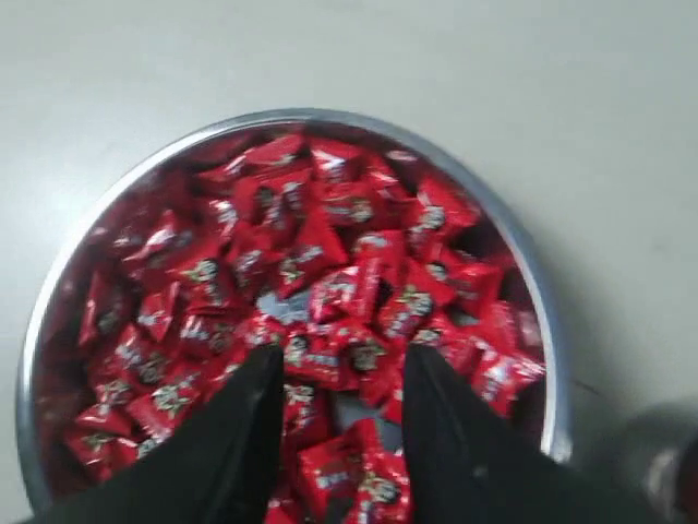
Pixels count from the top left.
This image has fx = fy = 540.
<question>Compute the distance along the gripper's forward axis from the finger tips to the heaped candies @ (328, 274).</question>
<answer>5.2 in</answer>
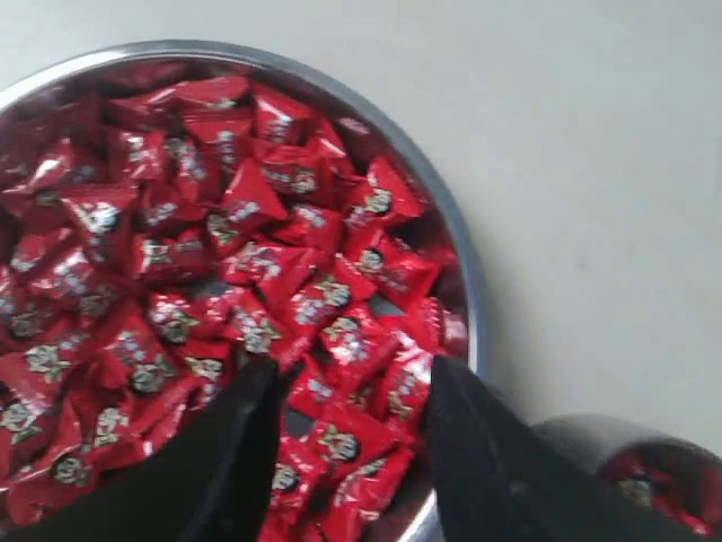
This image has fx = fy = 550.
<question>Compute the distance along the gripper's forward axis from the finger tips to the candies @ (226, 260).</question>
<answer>4.9 in</answer>
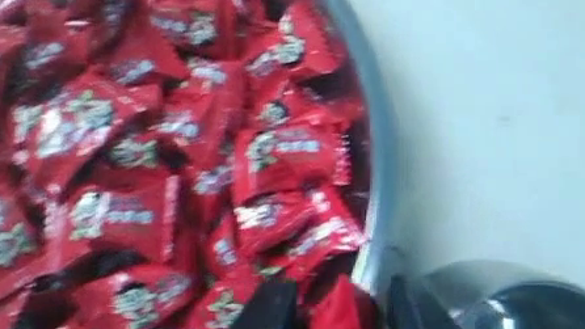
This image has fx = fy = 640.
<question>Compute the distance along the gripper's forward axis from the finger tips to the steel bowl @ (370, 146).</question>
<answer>4.6 in</answer>
